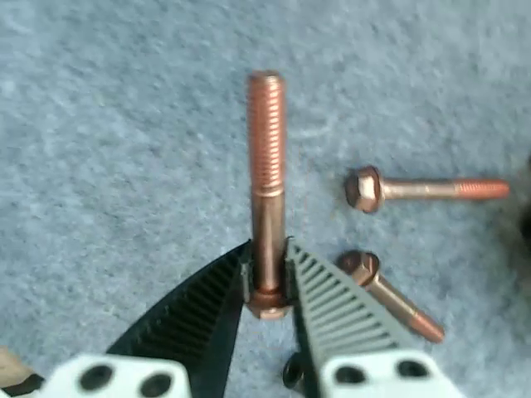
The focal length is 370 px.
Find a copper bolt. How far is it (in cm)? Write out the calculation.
Position in the image: (266, 118)
Edge pixels: (266, 70), (266, 317)
Size in the image = 317 - 70 = 247 px
Actual size ≈ 7.3 cm
Distance from the camera = focal length × actual size / size in the image = 370 × 7.3 / 247 = 10.9 cm
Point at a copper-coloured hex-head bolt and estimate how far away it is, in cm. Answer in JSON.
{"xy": [360, 264], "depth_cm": 17.2}
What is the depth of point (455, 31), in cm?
15.9
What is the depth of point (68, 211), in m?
0.157
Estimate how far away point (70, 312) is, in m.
0.170
